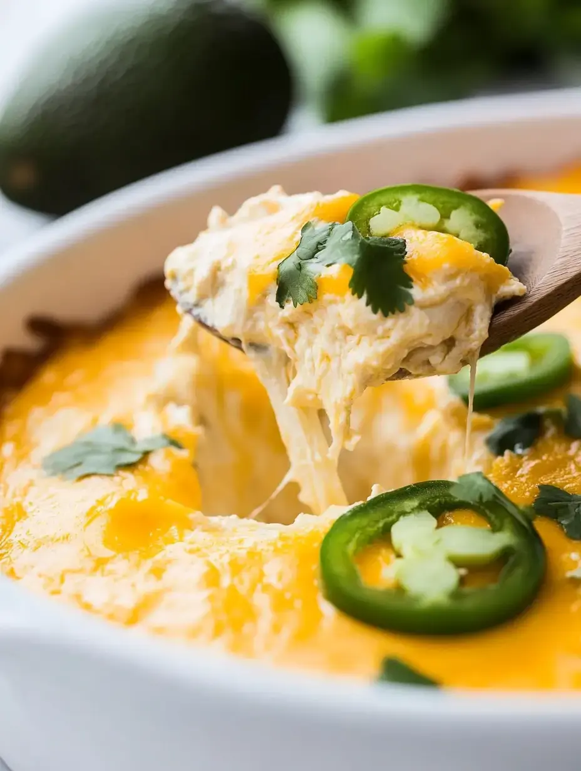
How far apart are the cilantro sprig located at column 102, row 452 and the scoop of creamy dip located at column 332, row 319 in real space, point to point? (in millimeters) Use a full sentence.
Answer: The actual distance between the cilantro sprig located at column 102, row 452 and the scoop of creamy dip located at column 332, row 319 is close to 58 millimetres.
Can you tell if the point at column 274, row 325 is closer to the camera than the point at column 409, row 417? Return a boolean.
Answer: true
what depth is the cilantro sprig located at column 102, row 452 at
(in millimeters) Use a full sentence.
Answer: The range from the camera to the cilantro sprig located at column 102, row 452 is 277 millimetres.
Kindly provide the distance between the point at column 395, row 457 and the point at column 274, row 325. (in millimeters) Use a full sentence.
Answer: Taking depth into account, the point at column 395, row 457 and the point at column 274, row 325 are 57 millimetres apart.
From the camera, how far is the scoop of creamy dip? (in millimeters) Use a full sentence.
Answer: The distance between the lens and the scoop of creamy dip is 245 millimetres.
In this picture, how far from the camera is the point at column 290, row 418? (in millimeters) Use a full sentence.
Answer: The z-distance from the camera to the point at column 290, row 418 is 275 millimetres.
depth of the point at column 395, row 457
(in millimeters) Use a full sentence.
Answer: The distance between the lens and the point at column 395, row 457 is 297 millimetres.
